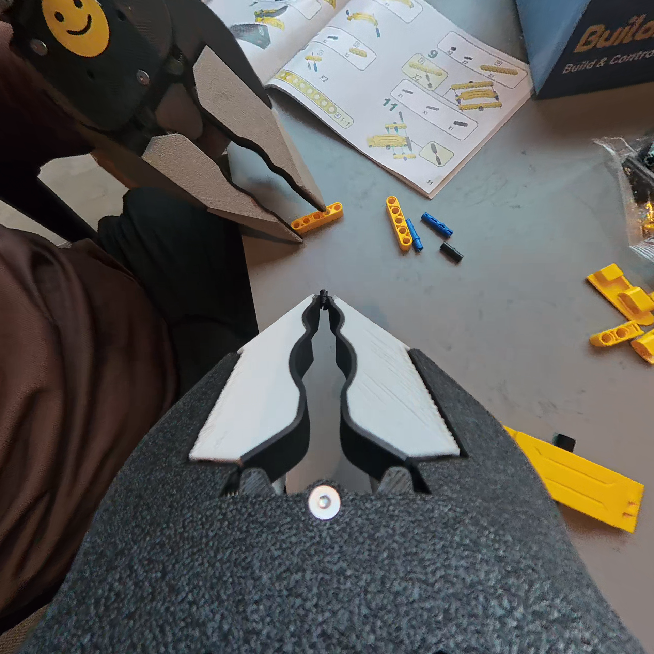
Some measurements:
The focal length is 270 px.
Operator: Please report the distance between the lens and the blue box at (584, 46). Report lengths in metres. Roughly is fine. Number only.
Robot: 0.16
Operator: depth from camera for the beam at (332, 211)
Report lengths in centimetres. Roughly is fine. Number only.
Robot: 20
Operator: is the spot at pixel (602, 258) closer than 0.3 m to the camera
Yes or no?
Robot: yes
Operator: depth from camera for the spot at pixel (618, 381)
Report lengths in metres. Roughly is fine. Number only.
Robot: 0.15
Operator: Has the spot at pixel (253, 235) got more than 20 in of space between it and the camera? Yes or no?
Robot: no
